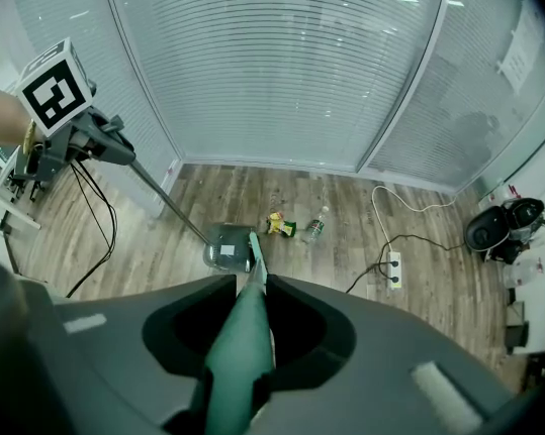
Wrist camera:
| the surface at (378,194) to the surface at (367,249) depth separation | 0.16 metres |
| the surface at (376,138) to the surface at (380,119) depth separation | 0.10 metres |
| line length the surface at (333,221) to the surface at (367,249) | 0.25 metres |
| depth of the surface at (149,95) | 0.47 metres |
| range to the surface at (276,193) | 0.89 metres |
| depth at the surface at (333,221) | 0.84 metres |
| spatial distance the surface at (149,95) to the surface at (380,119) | 1.19 metres |
